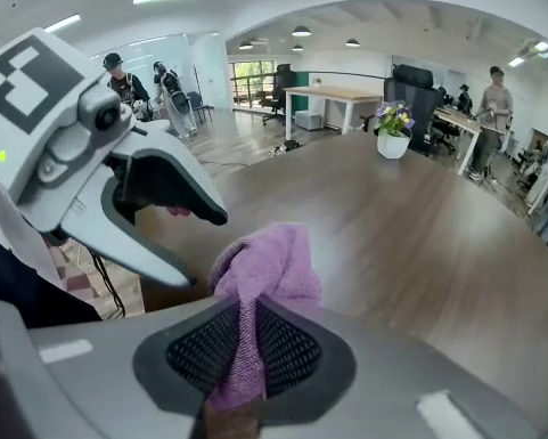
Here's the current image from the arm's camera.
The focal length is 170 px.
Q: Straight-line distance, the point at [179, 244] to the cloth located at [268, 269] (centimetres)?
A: about 19.3 cm
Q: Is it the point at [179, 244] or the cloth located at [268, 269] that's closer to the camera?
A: the cloth located at [268, 269]
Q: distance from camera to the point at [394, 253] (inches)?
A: about 9.0 in
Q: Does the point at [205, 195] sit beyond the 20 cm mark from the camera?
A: no
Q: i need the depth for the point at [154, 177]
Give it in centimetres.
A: about 12.8 cm
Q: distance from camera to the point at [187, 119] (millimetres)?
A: about 2867 mm
